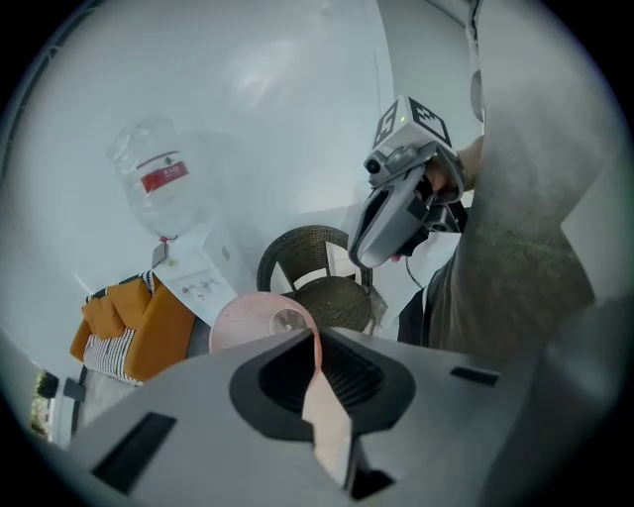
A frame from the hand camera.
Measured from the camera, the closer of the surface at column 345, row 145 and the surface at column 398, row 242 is the surface at column 398, row 242.
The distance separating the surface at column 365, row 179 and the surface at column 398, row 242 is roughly 80 cm.
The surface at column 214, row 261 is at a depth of 51 cm.
